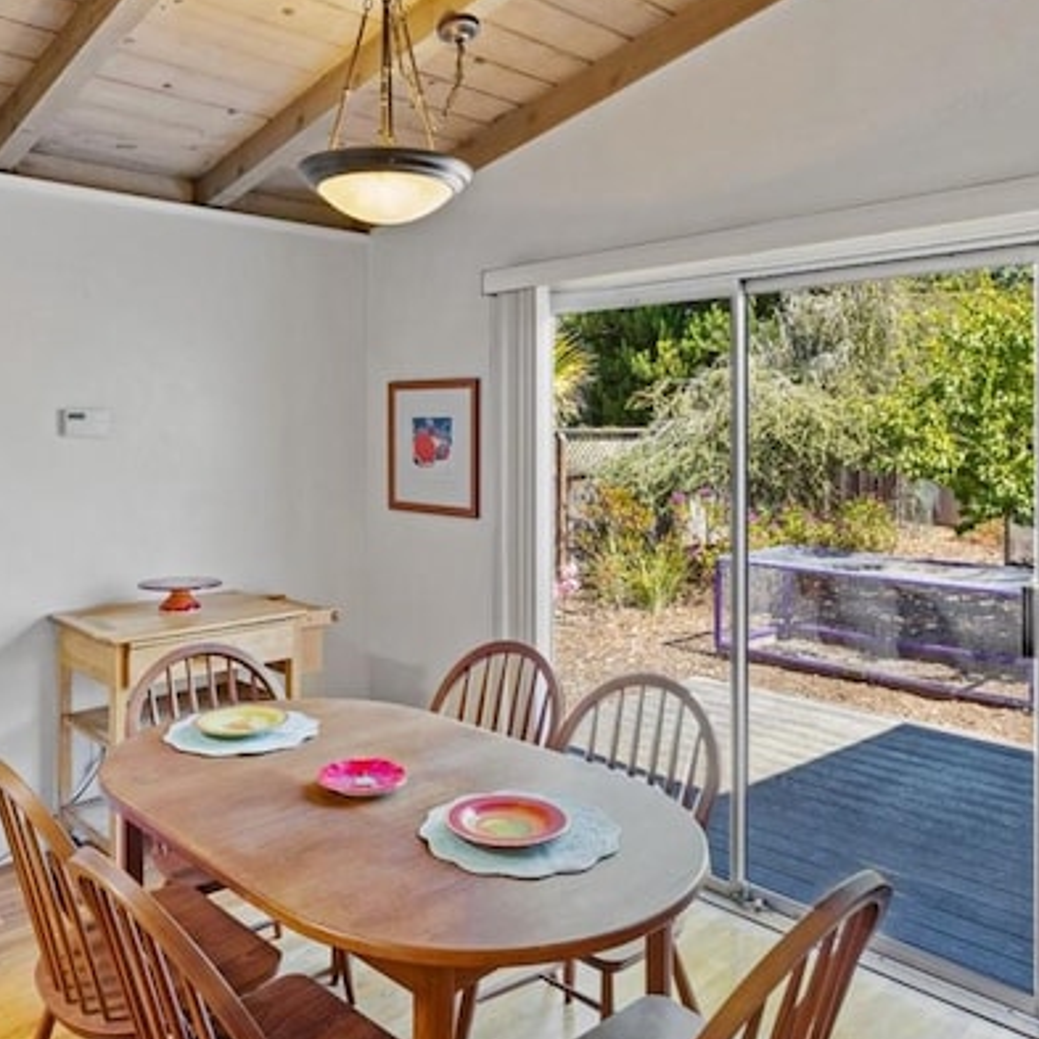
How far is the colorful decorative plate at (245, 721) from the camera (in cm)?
242.1
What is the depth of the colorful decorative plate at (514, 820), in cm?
185.0
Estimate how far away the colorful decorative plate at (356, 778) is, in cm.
207.0
